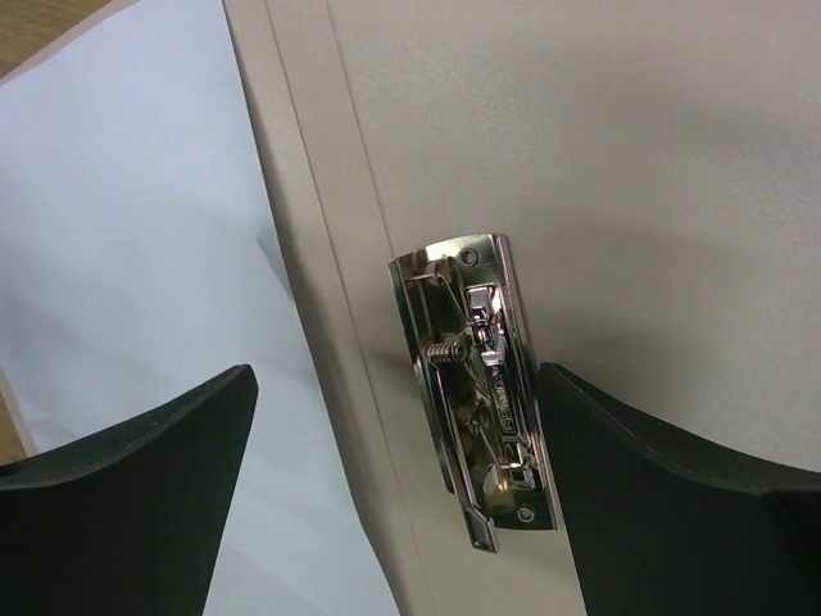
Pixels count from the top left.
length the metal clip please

Roughly 0.095 m.

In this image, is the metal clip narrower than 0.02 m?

No.

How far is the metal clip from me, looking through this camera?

About 0.153 m.

